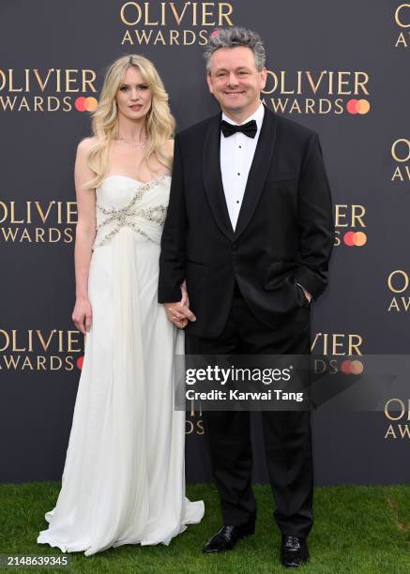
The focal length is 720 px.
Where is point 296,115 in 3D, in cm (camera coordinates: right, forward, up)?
(45, 358, 85)

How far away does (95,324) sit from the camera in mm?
3049

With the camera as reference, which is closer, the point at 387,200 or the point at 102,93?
the point at 102,93

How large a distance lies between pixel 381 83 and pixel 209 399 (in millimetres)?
1773

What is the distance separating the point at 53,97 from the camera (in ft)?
11.7

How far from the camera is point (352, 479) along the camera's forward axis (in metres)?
3.78

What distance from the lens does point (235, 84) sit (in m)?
2.72

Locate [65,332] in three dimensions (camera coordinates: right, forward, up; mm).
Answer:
(-721, 3729, -235)

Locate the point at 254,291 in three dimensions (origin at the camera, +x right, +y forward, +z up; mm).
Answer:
(192, 2787, -16)

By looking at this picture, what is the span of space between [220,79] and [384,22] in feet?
3.97

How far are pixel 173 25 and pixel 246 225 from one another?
1.35 m

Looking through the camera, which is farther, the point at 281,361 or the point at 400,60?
the point at 400,60

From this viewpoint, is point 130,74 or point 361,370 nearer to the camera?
point 130,74

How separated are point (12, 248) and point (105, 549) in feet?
5.11

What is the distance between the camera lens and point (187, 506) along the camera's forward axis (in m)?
3.40

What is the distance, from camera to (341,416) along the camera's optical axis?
12.3 ft

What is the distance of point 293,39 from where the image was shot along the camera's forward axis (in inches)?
139

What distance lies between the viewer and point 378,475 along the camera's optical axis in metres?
3.77

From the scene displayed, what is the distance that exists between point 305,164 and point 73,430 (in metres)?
1.48

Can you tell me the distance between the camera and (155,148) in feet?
10.00

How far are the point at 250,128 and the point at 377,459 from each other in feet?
6.33
